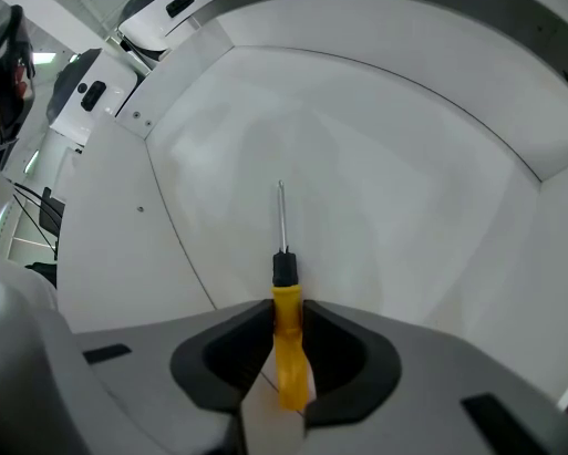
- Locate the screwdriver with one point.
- (x=285, y=290)
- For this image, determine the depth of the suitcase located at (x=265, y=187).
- No suitcase in view, so I can't say.
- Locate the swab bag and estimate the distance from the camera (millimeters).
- I can't answer that: there isn't a swab bag in the photo.
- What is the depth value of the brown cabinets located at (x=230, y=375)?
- I'd need a view that shows the brown cabinets, and this one doesn't.
